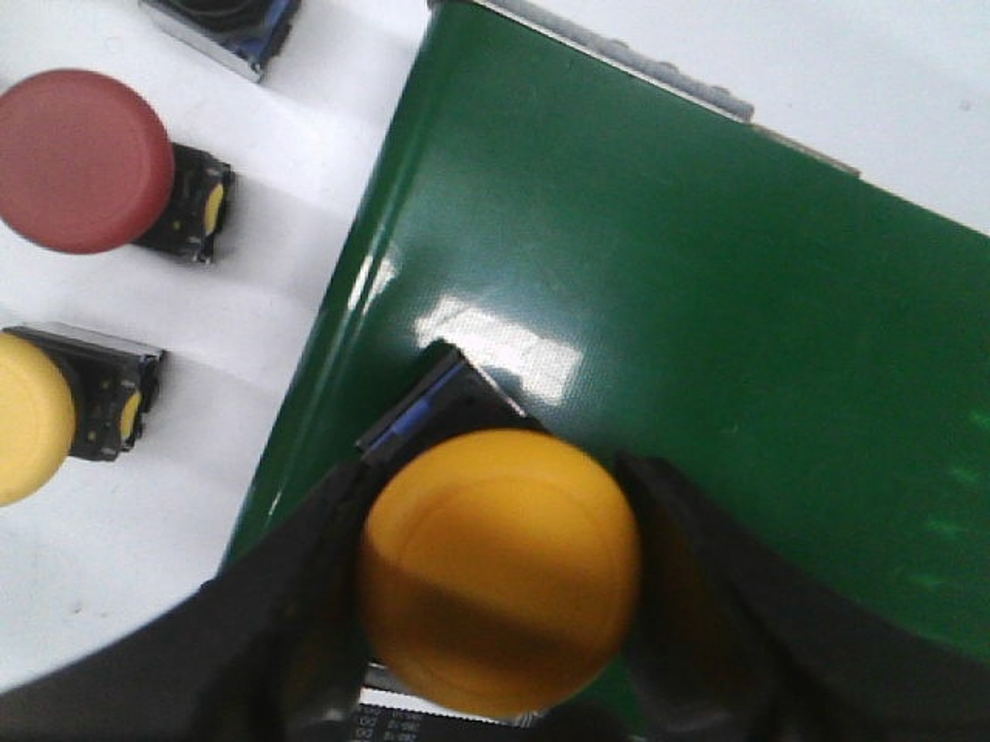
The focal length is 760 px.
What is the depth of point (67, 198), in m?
0.158
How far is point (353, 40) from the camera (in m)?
0.236
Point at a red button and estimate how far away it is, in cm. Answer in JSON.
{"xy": [87, 163], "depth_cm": 15.8}
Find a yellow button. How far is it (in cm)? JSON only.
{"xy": [36, 398], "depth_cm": 15.8}
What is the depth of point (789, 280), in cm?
18.8
